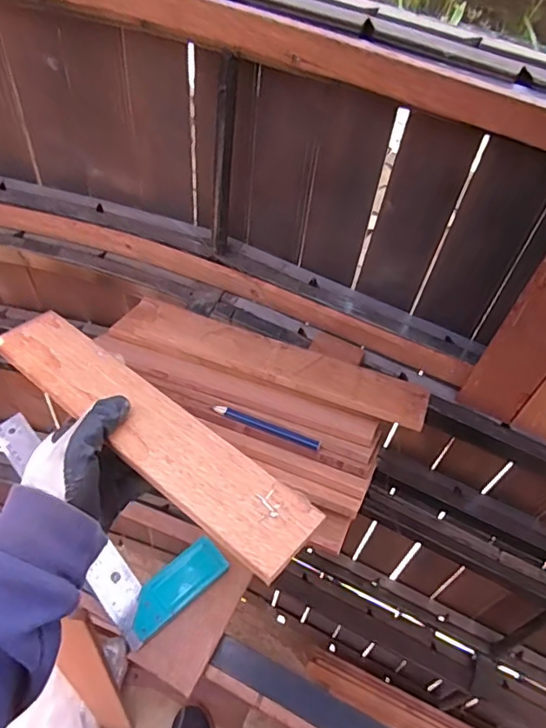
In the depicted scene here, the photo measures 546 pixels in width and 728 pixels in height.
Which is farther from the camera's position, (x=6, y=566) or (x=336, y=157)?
(x=336, y=157)

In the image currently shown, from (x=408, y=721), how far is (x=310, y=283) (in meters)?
0.970

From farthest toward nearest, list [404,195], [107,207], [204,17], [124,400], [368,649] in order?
[368,649] > [107,207] > [404,195] > [204,17] > [124,400]

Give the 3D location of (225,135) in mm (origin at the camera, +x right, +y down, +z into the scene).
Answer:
(-52, -252, 600)

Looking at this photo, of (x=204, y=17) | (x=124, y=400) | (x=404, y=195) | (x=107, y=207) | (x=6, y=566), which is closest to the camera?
(x=6, y=566)

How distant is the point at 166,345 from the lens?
24.39 inches

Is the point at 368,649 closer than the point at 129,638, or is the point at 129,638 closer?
the point at 129,638

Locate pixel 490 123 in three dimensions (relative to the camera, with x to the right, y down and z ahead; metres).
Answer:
(0.184, -0.203, 0.459)

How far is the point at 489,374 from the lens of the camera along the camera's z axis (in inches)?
23.84

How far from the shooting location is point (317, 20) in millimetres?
487

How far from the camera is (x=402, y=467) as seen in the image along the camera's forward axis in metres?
0.810

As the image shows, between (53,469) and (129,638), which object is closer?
(53,469)

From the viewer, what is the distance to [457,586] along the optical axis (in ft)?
3.159

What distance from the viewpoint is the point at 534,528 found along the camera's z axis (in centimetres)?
77.3

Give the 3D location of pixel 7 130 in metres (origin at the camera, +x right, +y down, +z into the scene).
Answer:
(-0.360, -0.317, 0.738)

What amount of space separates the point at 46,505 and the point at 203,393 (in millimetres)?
234

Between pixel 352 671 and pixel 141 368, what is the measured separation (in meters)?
0.912

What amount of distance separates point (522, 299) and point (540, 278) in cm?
3.0

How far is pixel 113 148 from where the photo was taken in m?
0.708

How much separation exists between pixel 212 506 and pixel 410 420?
244 mm

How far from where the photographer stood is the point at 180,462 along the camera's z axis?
422mm

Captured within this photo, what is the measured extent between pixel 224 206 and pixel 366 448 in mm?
339

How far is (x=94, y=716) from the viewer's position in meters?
1.095
